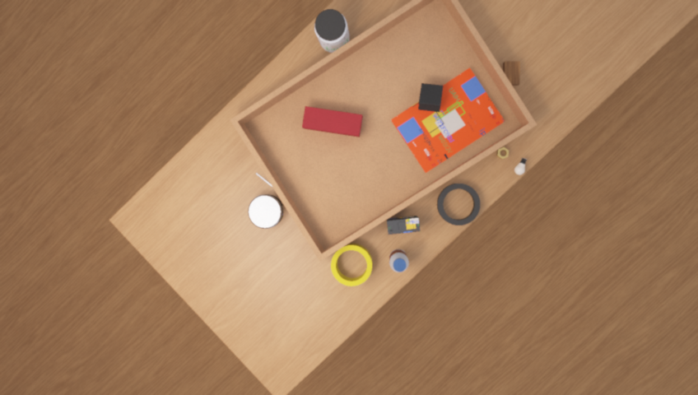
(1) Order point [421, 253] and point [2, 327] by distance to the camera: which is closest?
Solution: Point [421, 253] is the nearer one.
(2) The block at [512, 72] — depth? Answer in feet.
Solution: 4.6 feet.
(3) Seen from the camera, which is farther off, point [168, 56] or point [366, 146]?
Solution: Probably point [168, 56].
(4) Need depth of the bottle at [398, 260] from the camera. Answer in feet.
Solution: 4.4 feet or so.
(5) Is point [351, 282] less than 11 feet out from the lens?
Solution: yes
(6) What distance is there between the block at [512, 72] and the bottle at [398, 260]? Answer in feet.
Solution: Close to 1.7 feet.
